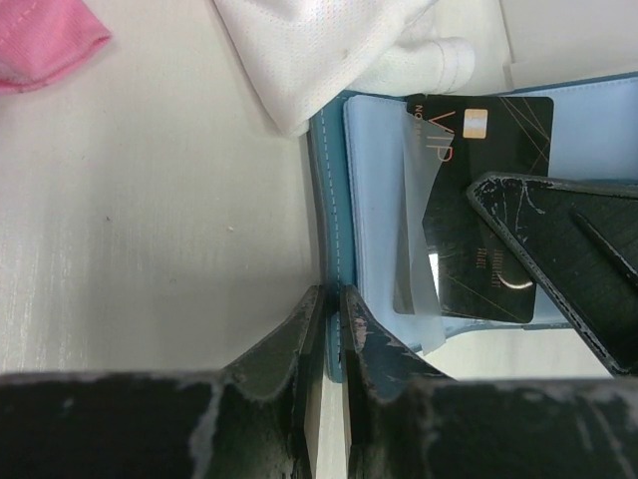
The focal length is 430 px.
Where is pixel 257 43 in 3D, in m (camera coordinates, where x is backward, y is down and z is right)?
(-0.131, -0.059, -0.018)

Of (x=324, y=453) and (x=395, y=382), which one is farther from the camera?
(x=324, y=453)

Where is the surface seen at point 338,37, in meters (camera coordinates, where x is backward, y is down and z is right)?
(-0.130, -0.061, 0.006)

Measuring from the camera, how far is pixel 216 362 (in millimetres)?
134

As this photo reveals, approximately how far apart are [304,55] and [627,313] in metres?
0.131

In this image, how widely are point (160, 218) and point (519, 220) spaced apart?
0.394 feet

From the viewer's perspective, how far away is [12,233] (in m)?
0.106

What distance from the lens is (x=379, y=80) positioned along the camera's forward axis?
0.475ft

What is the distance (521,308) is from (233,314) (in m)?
0.105

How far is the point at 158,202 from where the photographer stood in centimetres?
12.3

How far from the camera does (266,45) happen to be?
131mm

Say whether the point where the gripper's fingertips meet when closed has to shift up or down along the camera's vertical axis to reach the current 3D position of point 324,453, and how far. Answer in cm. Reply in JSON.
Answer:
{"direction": "down", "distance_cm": 6.0}

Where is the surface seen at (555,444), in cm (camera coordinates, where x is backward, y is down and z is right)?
(-2.9, 1.4, 1.7)

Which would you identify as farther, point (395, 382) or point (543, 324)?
point (543, 324)

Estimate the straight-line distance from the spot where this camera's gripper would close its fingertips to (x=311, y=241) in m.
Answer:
0.019

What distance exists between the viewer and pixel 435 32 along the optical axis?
172 millimetres

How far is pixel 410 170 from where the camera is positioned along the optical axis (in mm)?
159

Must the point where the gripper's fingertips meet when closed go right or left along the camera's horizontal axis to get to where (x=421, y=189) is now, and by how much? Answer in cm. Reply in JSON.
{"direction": "right", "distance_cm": 3.5}

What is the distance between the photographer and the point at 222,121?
13.2 cm

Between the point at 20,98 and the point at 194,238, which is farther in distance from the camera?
the point at 194,238

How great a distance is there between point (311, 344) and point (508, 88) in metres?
0.179

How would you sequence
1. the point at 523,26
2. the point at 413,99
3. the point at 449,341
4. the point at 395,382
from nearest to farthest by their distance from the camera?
the point at 395,382
the point at 413,99
the point at 449,341
the point at 523,26

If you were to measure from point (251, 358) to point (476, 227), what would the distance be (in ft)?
0.357

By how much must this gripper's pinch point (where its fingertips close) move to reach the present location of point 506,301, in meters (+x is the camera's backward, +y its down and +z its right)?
(-0.010, 0.004, 0.067)

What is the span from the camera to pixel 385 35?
0.131 meters

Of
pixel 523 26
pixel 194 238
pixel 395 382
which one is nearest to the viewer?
pixel 395 382

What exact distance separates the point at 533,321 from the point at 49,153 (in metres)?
0.165
